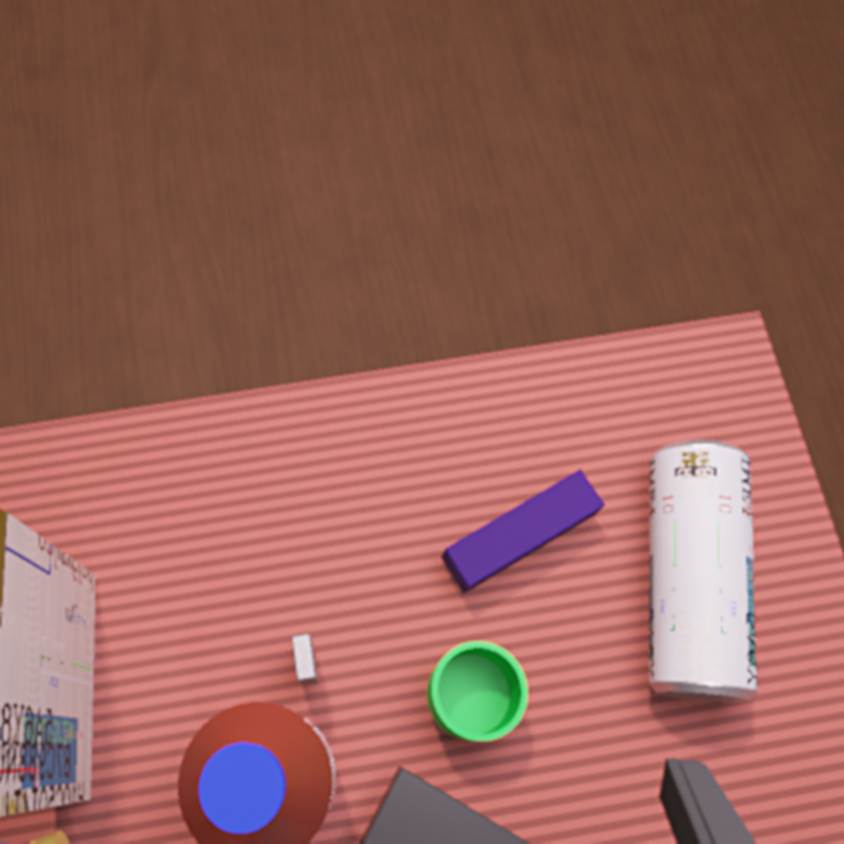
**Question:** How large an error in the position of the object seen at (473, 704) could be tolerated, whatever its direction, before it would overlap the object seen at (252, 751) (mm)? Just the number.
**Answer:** 57

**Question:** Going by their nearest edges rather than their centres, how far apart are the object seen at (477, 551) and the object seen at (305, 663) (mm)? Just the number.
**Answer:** 87

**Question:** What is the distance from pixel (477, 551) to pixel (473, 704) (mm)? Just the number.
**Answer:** 82

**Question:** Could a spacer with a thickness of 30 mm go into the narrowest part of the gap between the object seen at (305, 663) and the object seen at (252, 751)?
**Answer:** no

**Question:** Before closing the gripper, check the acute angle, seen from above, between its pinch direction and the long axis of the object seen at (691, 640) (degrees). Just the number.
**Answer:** 83

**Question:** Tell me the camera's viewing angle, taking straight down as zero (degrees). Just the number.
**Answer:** 20

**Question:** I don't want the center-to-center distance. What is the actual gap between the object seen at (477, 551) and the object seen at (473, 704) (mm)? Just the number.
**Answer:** 31

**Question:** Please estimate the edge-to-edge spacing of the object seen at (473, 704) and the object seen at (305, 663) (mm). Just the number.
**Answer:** 59

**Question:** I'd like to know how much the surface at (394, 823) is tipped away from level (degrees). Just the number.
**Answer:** 0

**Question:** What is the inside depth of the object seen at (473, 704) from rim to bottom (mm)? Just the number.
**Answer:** 37

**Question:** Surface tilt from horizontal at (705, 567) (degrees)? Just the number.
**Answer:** 14

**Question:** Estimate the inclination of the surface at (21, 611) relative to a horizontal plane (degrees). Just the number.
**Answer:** 90

